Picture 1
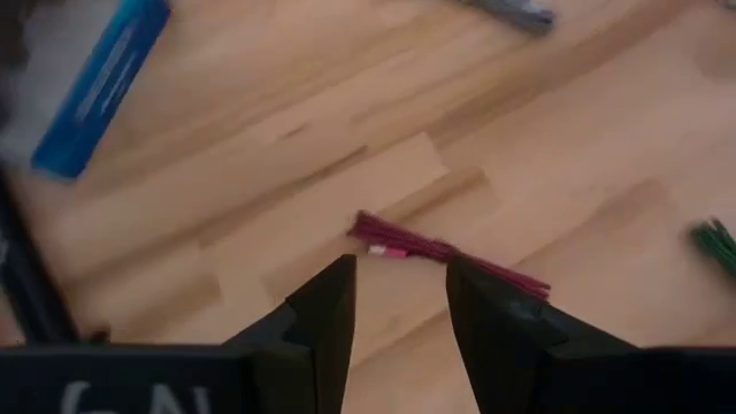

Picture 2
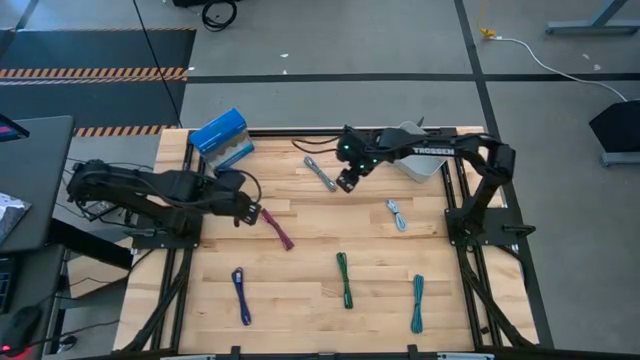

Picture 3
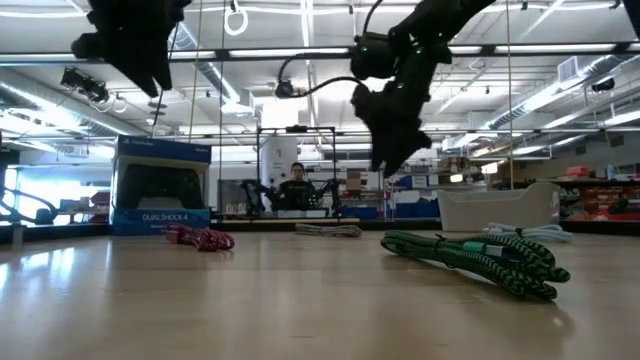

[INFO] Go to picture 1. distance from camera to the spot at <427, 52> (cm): 33.0
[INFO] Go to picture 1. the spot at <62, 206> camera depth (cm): 27.9
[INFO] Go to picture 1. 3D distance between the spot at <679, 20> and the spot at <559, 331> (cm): 45.2
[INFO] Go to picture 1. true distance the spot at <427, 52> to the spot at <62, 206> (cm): 32.0
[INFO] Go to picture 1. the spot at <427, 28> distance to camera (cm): 33.4
